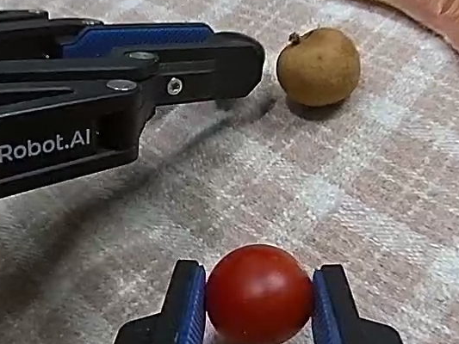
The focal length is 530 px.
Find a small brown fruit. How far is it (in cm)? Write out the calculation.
Location: (318, 65)
Endpoints: (277, 76), (359, 60)
Size in pixels = sqrt((359 - 277)^2 + (76 - 60)^2) = 84 px
Real size: about 2.8 cm
Depth = focal length * real size / size in pixels = 530 * 2.8 / 84 = 17.7 cm
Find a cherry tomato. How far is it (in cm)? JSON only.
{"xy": [256, 286], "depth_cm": 11.5}
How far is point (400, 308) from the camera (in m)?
0.14
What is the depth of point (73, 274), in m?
0.17
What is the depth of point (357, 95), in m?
0.19
